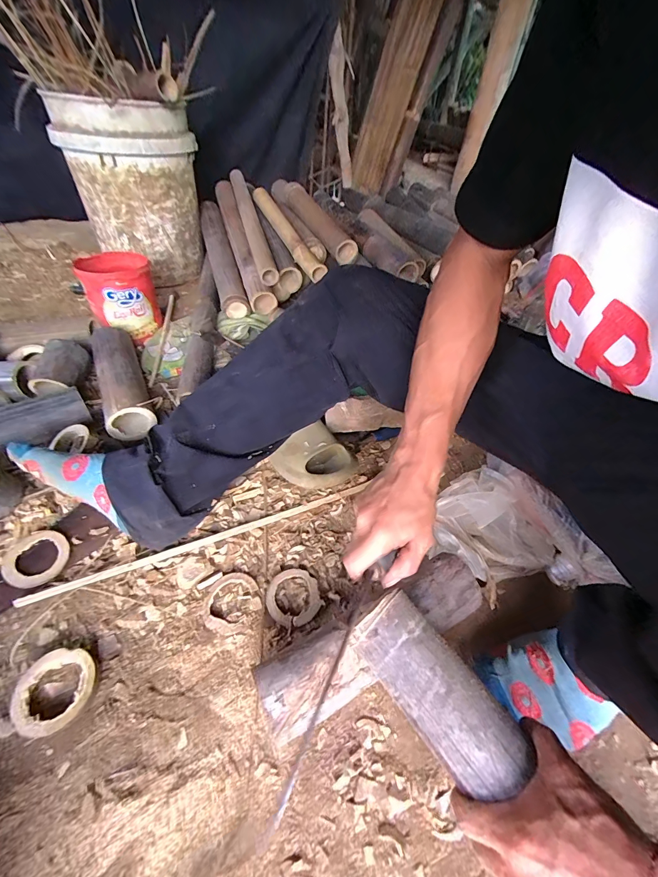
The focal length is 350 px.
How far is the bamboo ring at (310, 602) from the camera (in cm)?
44.2
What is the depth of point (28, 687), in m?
0.35
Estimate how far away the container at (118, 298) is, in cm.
76.4
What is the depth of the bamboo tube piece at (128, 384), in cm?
64.6
